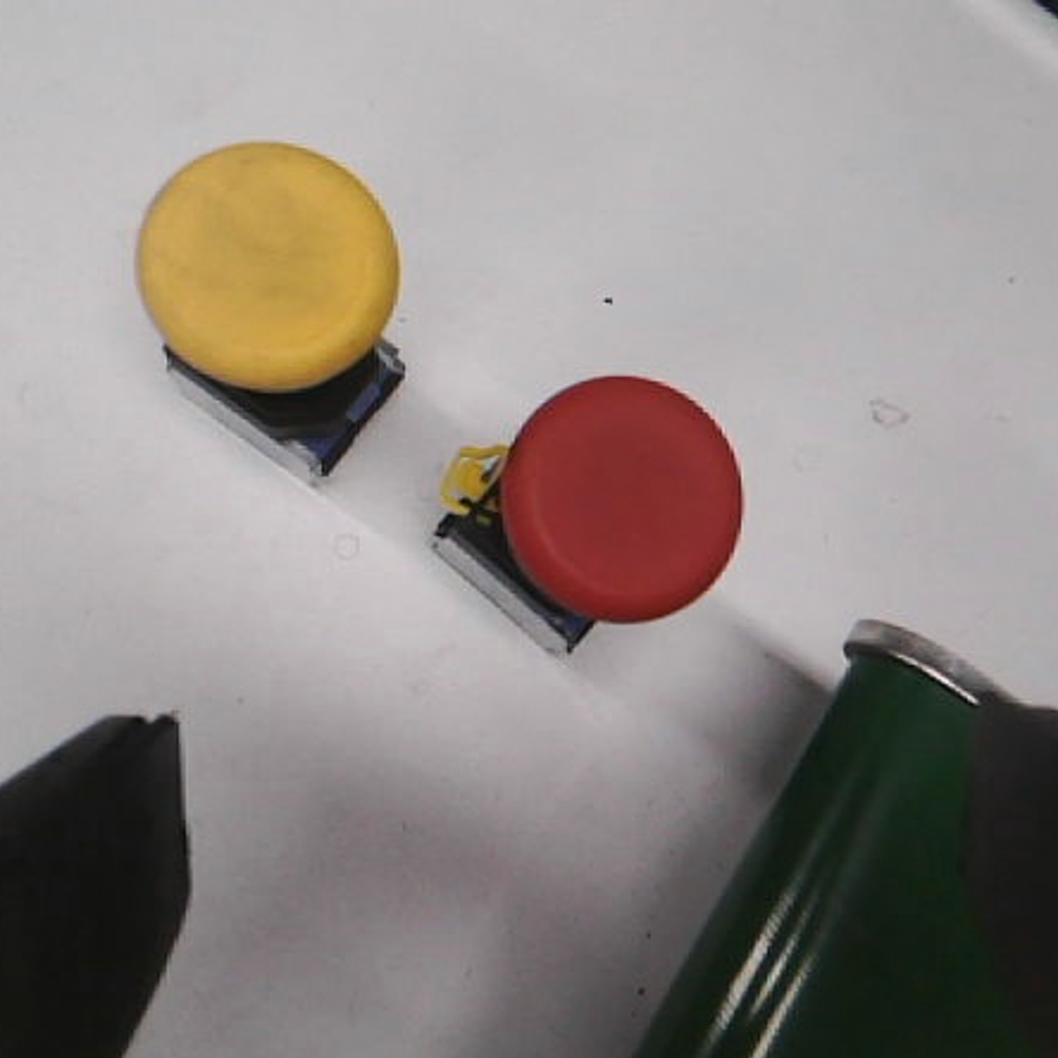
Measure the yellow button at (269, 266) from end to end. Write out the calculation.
True size: about 3.7 cm
Endpoints: (139, 266), (396, 266)
Size in the image = 396 - 139 = 257 px
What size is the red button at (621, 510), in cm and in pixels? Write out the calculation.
True size: about 3.8 cm
Endpoints: (621, 377), (621, 620)
Size in the image = 620 - 377 = 243 px
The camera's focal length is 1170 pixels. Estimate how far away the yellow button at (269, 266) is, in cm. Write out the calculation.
Depth = focal length * true size / size in the image = 1170 * 3.7 / 257 = 16.8 cm
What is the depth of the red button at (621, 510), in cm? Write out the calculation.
Depth = focal length * true size / size in the image = 1170 * 3.8 / 243 = 18.3 cm
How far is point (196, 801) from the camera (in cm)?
23.1
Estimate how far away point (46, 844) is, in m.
0.09
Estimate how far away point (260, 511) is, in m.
0.24
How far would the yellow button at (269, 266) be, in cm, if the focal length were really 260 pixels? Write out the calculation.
Depth = focal length * true size / size in the image = 260 * 3.7 / 257 = 3.7 cm
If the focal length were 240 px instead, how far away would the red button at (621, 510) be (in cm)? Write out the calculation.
Depth = focal length * true size / size in the image = 240 * 3.8 / 243 = 3.8 cm
